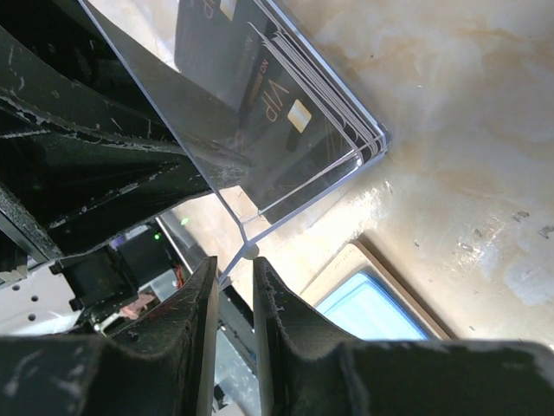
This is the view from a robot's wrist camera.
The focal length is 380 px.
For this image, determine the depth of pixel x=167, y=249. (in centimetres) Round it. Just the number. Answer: 48
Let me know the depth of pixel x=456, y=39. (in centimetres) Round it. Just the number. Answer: 10
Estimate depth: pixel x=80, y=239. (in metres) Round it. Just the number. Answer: 0.13
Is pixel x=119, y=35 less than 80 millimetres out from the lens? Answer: No.
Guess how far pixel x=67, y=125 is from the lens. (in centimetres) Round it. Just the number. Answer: 9
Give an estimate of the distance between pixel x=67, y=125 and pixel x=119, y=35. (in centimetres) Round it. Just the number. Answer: 5
